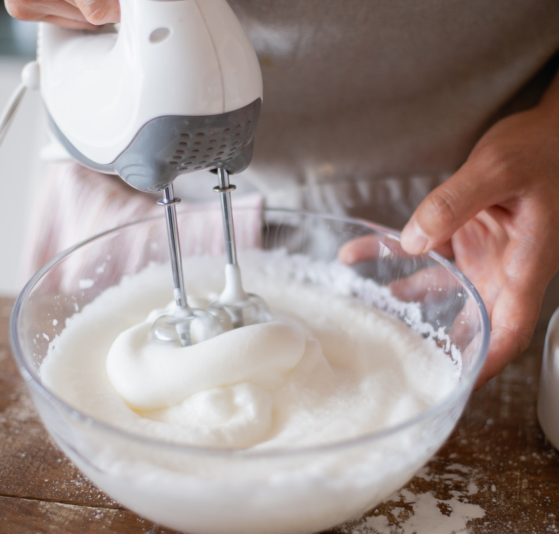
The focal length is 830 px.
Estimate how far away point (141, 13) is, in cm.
42.7
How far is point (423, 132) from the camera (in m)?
0.75
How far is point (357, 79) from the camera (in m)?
0.72
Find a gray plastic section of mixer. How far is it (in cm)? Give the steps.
Pixel: (179, 147)
Edge pixels: (82, 163), (253, 133)
Apparent span = sqrt((253 - 82)^2 + (163 - 133)^2) = 174 px
Physical span: about 9.5 cm
Distance from the camera = focal length * physical span / apparent span = 830 * 9.5 / 174 = 45.3 cm
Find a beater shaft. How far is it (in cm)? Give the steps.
Pixel: (175, 246)
Edge pixels: (167, 186), (188, 314)
Apparent span = sqrt((188 - 167)^2 + (314 - 186)^2) = 130 px
Physical span: about 8.0 cm
Distance from the camera = focal length * physical span / apparent span = 830 * 8.0 / 130 = 51.1 cm
